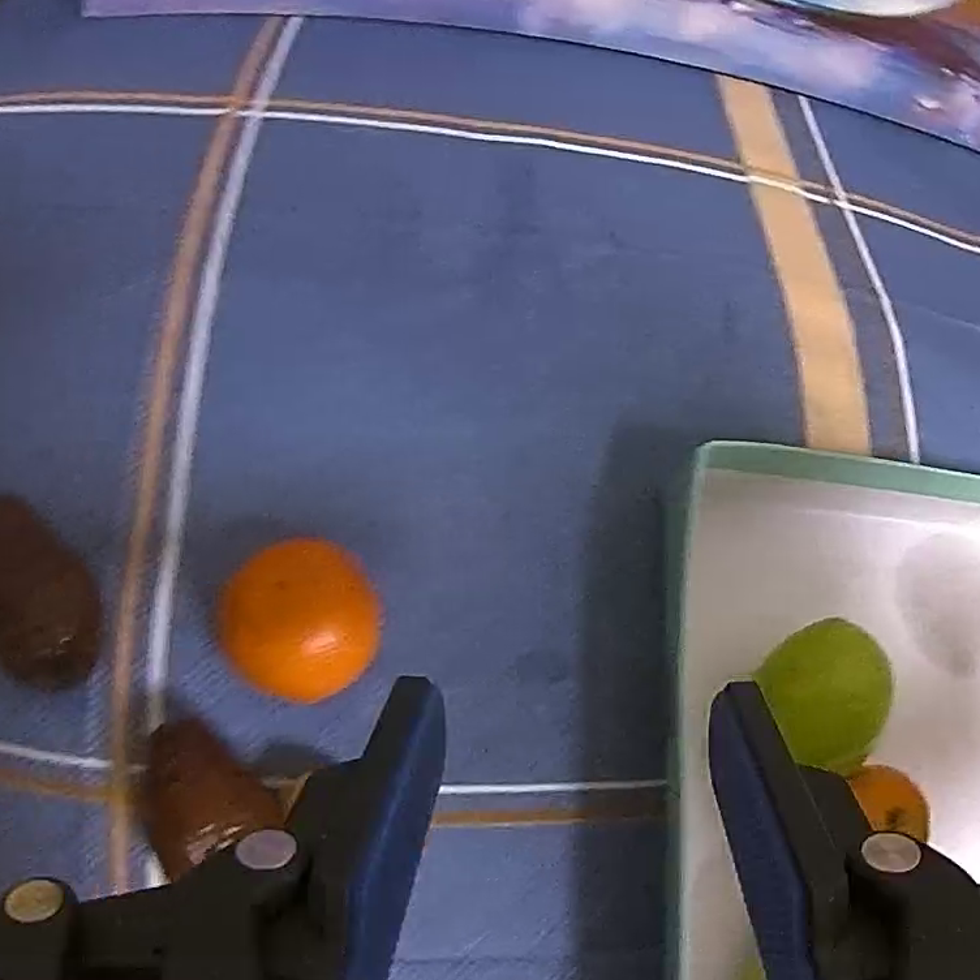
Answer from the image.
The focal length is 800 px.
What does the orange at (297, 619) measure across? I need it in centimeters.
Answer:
3.8 centimeters
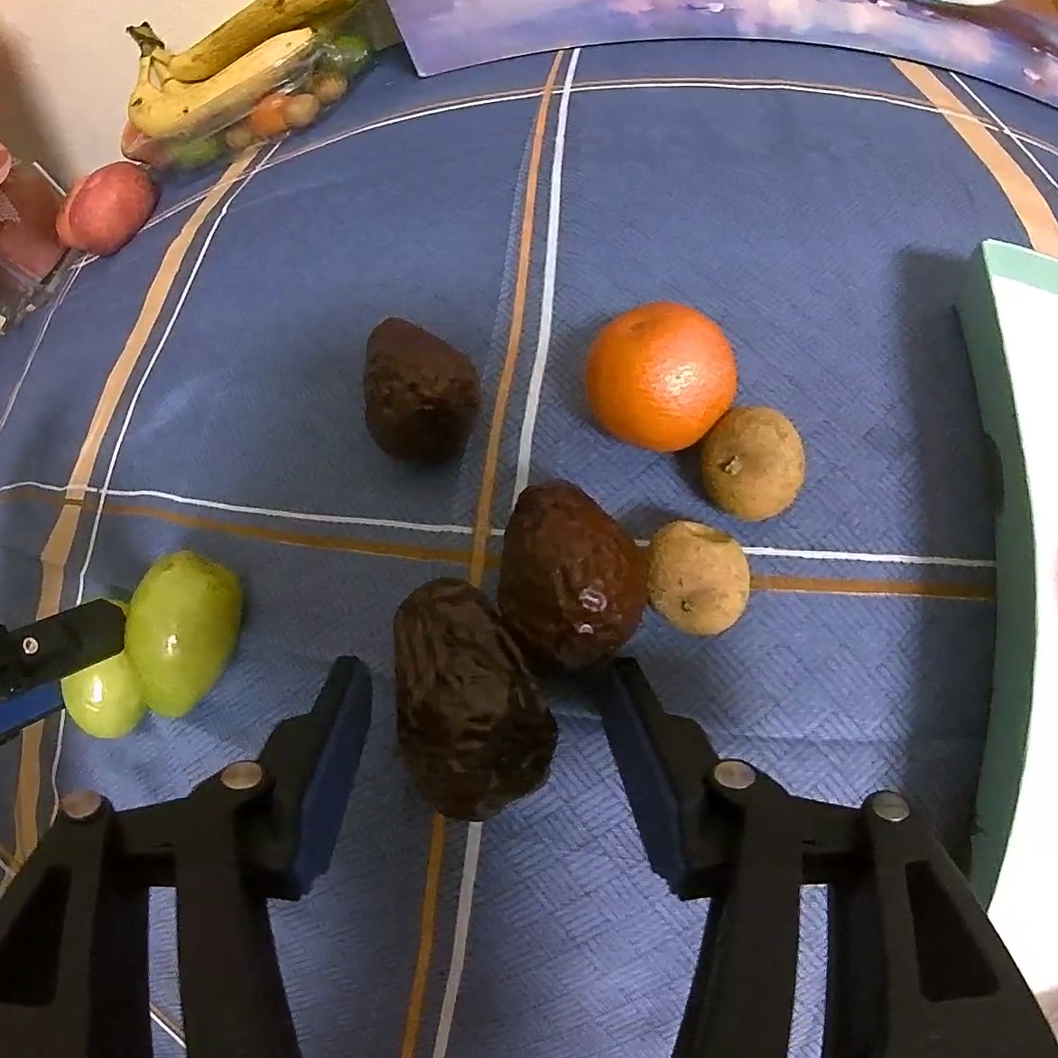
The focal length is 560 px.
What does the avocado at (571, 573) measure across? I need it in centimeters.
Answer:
3.2 centimeters
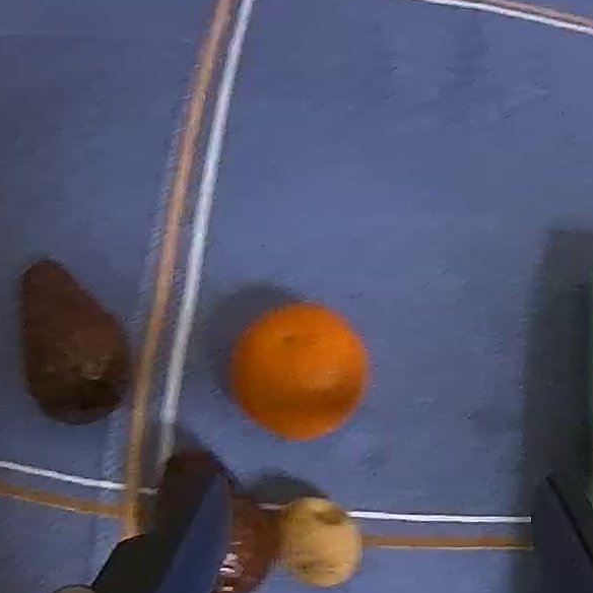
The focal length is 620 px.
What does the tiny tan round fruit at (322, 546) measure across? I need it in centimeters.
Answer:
2.3 centimeters
